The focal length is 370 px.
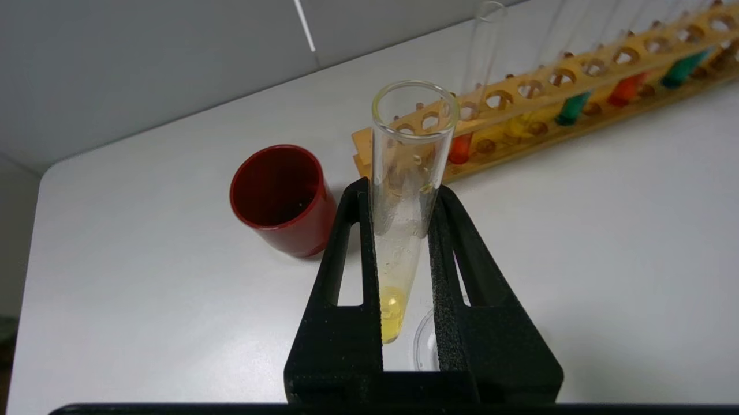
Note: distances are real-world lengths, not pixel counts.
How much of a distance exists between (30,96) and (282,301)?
1.222 feet

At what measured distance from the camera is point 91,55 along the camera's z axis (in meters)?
0.398

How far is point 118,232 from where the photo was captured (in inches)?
17.05

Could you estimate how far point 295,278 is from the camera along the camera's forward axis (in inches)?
14.55

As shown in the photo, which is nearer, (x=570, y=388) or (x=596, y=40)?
(x=570, y=388)

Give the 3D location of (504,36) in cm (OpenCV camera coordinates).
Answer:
(17.8, -21.8, 47.6)

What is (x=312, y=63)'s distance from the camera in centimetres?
48.9

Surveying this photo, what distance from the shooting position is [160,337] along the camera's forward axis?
1.191 feet

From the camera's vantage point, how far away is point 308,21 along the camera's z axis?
43.5cm

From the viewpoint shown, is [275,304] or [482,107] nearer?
[482,107]

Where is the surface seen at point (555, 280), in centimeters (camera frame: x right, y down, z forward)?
(16.9, 6.7, 33.0)

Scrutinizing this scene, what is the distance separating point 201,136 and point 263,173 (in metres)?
0.188

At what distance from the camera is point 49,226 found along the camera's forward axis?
455 mm

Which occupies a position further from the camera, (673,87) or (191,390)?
(673,87)

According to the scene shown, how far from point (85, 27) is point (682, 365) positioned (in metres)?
0.615

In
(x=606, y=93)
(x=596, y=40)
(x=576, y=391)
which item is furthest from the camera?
(x=596, y=40)

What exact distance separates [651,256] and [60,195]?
2.182 feet

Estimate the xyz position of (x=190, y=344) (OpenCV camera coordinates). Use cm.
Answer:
(-16.8, 13.5, 35.5)

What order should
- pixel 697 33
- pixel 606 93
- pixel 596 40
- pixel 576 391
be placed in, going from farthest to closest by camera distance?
1. pixel 596 40
2. pixel 606 93
3. pixel 697 33
4. pixel 576 391

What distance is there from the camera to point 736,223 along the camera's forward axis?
0.328 meters

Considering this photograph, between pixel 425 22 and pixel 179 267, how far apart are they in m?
0.422

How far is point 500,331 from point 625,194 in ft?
1.184

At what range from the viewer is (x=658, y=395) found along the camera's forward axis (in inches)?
10.98
